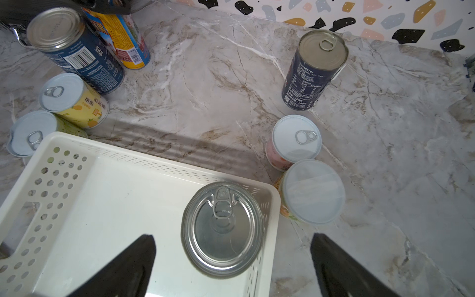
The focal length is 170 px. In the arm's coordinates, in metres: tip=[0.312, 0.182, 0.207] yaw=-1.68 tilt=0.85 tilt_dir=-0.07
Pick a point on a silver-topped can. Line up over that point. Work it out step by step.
Silver-topped can: at (221, 223)
Where the gripper would land: (238, 232)
Gap right in the image ≈ -0.018 m
Gap up in the image ≈ 0.008 m
Image right, in the arm's axes = (cos(yaw), sin(yaw)) = (cos(-1.68), sin(-1.68)) = (-0.109, -0.994)
Image up, in the arm's axes = (-sin(yaw), cos(yaw)) = (0.994, -0.109)
Move = gap right * image right + gap up * image up = -0.018 * (-0.109, -0.994) + 0.008 * (0.994, -0.109) = (0.010, 0.017) m
New position = tip + move = (0.312, 0.182) + (0.010, 0.017) = (0.322, 0.199) m
Distance to move = sqrt(0.010^2 + 0.017^2) = 0.01972 m
Lined up before moving (within 0.02 m)? 0.01972 < 0.02, so yes
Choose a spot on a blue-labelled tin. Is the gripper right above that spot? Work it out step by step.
Blue-labelled tin: at (320, 56)
Where the gripper would land: (238, 232)
Gap right in the image ≈ 0.121 m
Gap up in the image ≈ 0.223 m
Image right, in the arm's axes = (cos(yaw), sin(yaw)) = (cos(-1.68), sin(-1.68)) = (-0.109, -0.994)
Image up, in the arm's axes = (-sin(yaw), cos(yaw)) = (0.994, -0.109)
Move = gap right * image right + gap up * image up = 0.121 * (-0.109, -0.994) + 0.223 * (0.994, -0.109) = (0.208, -0.145) m
New position = tip + move = (0.312, 0.182) + (0.208, -0.145) = (0.520, 0.037) m
Distance to move = sqrt(0.208^2 + (-0.145)^2) = 0.254 m
Lined up (within 0.02 m)? 0.254 >= 0.02, so no
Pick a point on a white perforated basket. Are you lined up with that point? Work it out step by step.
White perforated basket: at (111, 194)
Where the gripper would land: (238, 232)
Gap right in the image ≈ -0.222 m
Gap up in the image ≈ 0.047 m
Image right, in the arm's axes = (cos(yaw), sin(yaw)) = (cos(-1.68), sin(-1.68)) = (-0.109, -0.994)
Image up, in the arm's axes = (-sin(yaw), cos(yaw)) = (0.994, -0.109)
Move = gap right * image right + gap up * image up = -0.222 * (-0.109, -0.994) + 0.047 * (0.994, -0.109) = (0.071, 0.216) m
New position = tip + move = (0.312, 0.182) + (0.071, 0.216) = (0.383, 0.398) m
Distance to move = sqrt(0.071^2 + 0.216^2) = 0.227 m
Lined up (within 0.02 m)? 0.227 >= 0.02, so no
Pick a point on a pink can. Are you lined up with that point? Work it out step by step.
Pink can: at (294, 143)
Where the gripper would land: (238, 232)
Gap right in the image ≈ 0.083 m
Gap up in the image ≈ 0.112 m
Image right, in the arm's axes = (cos(yaw), sin(yaw)) = (cos(-1.68), sin(-1.68)) = (-0.109, -0.994)
Image up, in the arm's axes = (-sin(yaw), cos(yaw)) = (0.994, -0.109)
Move = gap right * image right + gap up * image up = 0.083 * (-0.109, -0.994) + 0.112 * (0.994, -0.109) = (0.102, -0.095) m
New position = tip + move = (0.312, 0.182) + (0.102, -0.095) = (0.414, 0.087) m
Distance to move = sqrt(0.102^2 + (-0.095)^2) = 0.139 m
Lined up (within 0.02 m)? 0.139 >= 0.02, so no
